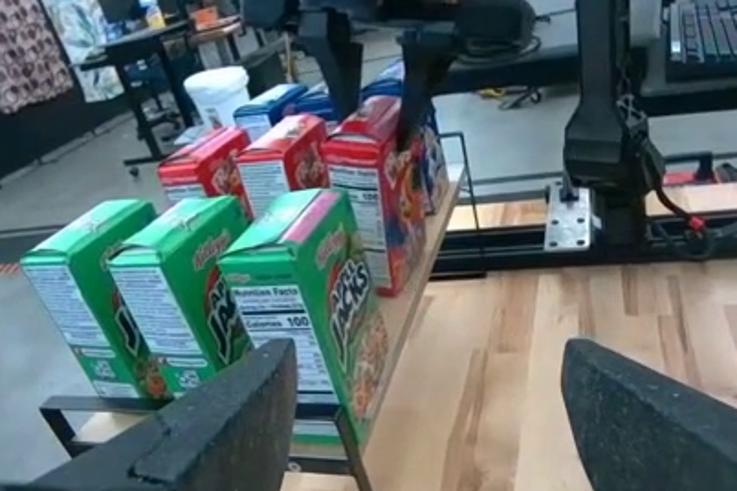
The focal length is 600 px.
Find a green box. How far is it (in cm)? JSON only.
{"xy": [65, 262], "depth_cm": 32.4}
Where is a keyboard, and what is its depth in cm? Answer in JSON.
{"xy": [721, 43], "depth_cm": 96.9}
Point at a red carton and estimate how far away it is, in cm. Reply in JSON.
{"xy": [374, 173], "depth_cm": 36.4}
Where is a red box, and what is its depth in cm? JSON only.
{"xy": [281, 162], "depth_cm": 40.1}
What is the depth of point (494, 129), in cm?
363.9
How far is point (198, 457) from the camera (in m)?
0.063
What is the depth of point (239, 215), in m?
0.349
